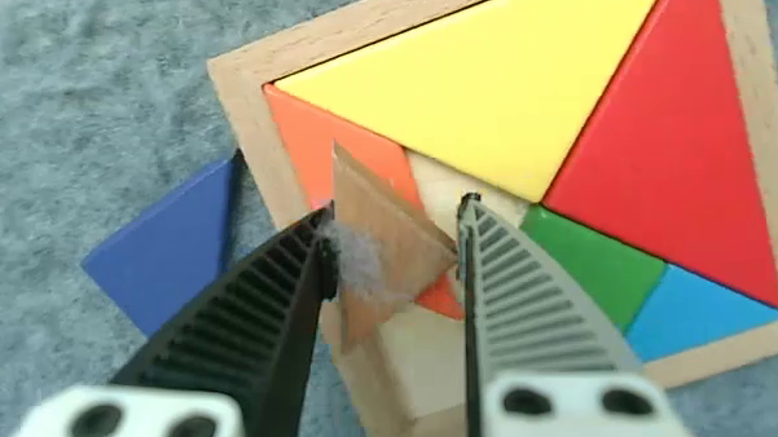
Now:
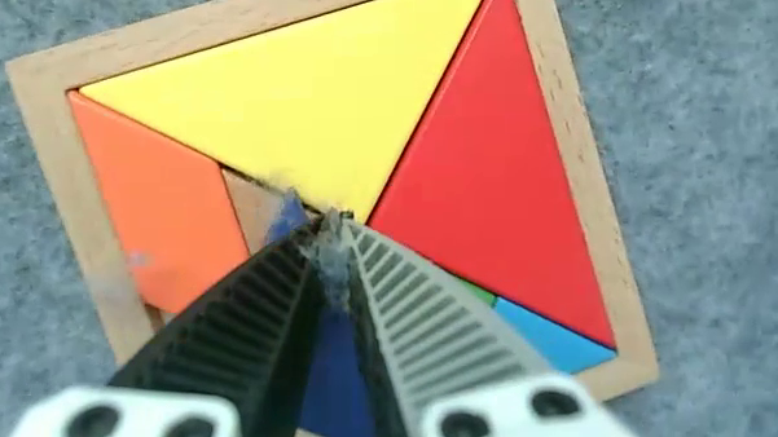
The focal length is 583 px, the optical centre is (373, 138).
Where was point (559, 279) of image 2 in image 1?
[736, 244]
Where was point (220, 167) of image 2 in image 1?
[405, 151]
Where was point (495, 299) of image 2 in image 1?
[665, 266]
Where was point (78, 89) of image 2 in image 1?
[273, 83]
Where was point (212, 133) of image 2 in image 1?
[398, 118]
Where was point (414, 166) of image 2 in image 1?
[596, 141]
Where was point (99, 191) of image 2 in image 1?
[299, 174]
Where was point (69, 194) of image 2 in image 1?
[273, 177]
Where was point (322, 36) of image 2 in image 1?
[505, 17]
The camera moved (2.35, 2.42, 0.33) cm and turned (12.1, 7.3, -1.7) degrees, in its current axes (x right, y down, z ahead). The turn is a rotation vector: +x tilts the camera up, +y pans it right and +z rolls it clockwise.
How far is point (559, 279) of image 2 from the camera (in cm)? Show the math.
In image 1: (736, 244)
Lens distortion: small
Without the rotation = (736, 244) rotated by (-12.1, -7.3, 1.7) degrees = (654, 376)
Parallax in y = 376 - 279 = 97 px
Pixels from centre = 376 - 138 = 238 px
Depth = (focal length × move down - pixels from centre × move ahead) / parallax = (583 × 2.42 - 238 × 0.33) / 97 = (1410.86 - 78.54) / 97 = 1332.32 / 97 = 13.7 cm
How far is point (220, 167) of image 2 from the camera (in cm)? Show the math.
In image 1: (405, 151)
Lens distortion: small
Without the rotation = (405, 151) rotated by (-12.1, -7.3, 1.7) degrees = (328, 277)
Parallax in y = 277 - 167 = 110 px
Pixels from centre = 277 - 138 = 139 px
Depth = (focal length × move down - pixels from centre × move ahead) / parallax = (583 × 2.42 - 139 × 0.33) / 110 = (1410.86 - 45.87) / 110 = 1364.99 / 110 = 12.4 cm
